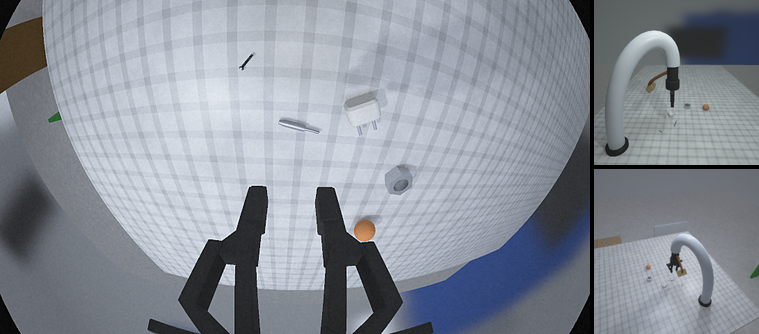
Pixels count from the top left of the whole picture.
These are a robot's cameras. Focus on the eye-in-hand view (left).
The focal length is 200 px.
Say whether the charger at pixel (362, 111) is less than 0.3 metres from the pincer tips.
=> Yes
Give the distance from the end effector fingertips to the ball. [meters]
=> Approximately 0.246 metres
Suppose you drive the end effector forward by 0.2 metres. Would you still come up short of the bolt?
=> No
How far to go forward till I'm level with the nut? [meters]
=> Approximately 0.107 metres
